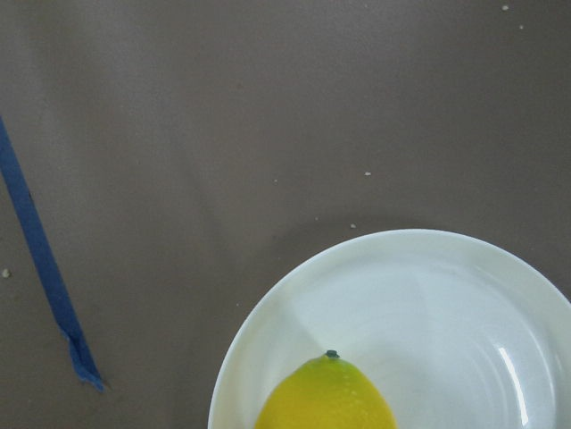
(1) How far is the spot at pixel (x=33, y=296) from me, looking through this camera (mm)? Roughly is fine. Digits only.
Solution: 201
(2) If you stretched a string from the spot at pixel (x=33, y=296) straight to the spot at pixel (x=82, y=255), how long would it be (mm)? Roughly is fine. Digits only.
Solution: 30
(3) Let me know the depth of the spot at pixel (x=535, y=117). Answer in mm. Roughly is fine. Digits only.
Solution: 214
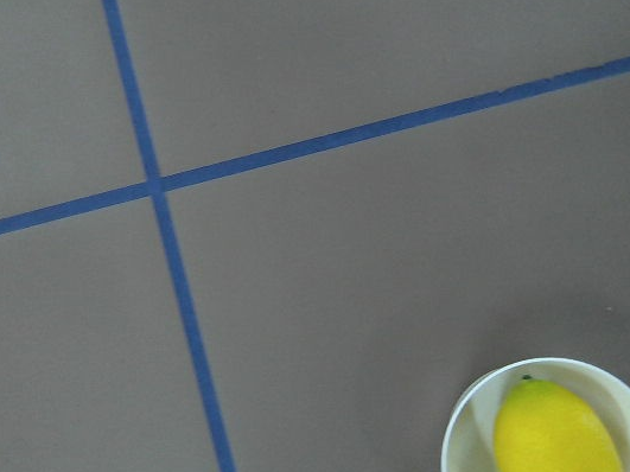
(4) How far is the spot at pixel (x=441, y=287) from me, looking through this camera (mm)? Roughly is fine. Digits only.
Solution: 352
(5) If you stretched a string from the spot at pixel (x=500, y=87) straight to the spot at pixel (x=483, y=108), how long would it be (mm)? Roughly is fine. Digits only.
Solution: 18
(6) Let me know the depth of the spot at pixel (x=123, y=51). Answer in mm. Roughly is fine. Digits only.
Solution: 369
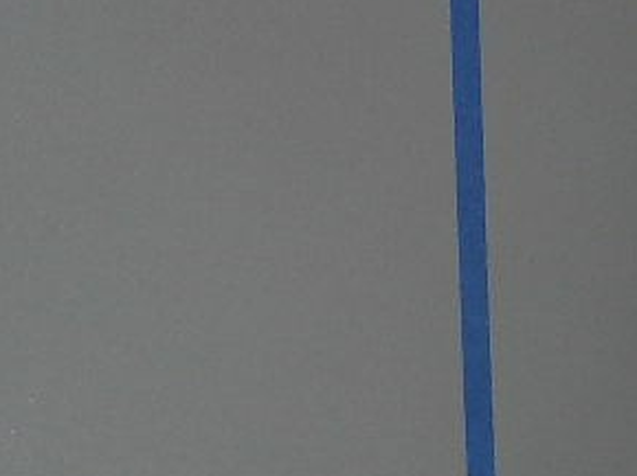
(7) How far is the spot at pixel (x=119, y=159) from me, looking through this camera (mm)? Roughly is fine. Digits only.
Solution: 360
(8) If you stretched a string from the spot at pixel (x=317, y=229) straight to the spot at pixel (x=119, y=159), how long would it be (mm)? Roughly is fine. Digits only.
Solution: 74
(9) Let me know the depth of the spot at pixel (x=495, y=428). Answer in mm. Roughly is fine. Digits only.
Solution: 357
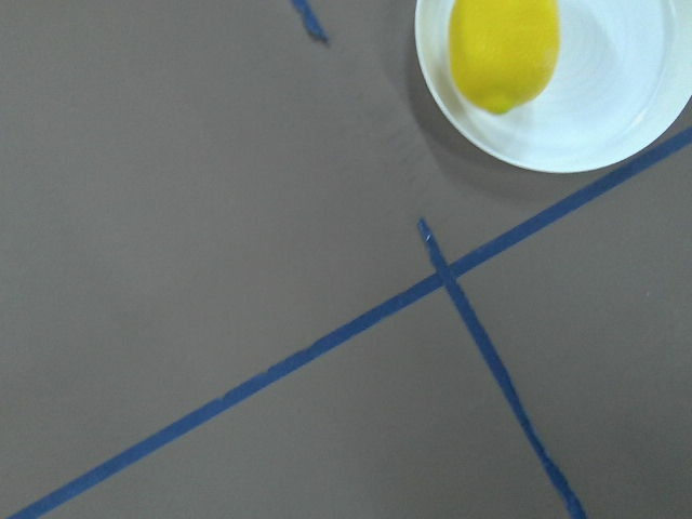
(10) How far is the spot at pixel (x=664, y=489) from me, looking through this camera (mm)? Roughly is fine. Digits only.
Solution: 327
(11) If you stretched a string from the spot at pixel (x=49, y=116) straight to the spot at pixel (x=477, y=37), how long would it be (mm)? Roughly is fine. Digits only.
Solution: 280
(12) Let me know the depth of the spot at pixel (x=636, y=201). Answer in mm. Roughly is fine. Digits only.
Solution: 331
